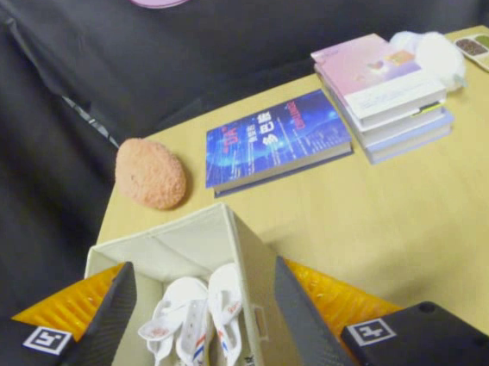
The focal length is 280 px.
The orange fuzzy ball width in cm?

Looks like 15.4 centimeters.

Quick one: depth of the blue book in cm?

49.4 centimeters from the camera.

From where this photo was taken, how far away is the orange fuzzy ball in cm?

Somewhere near 52.2 centimeters.

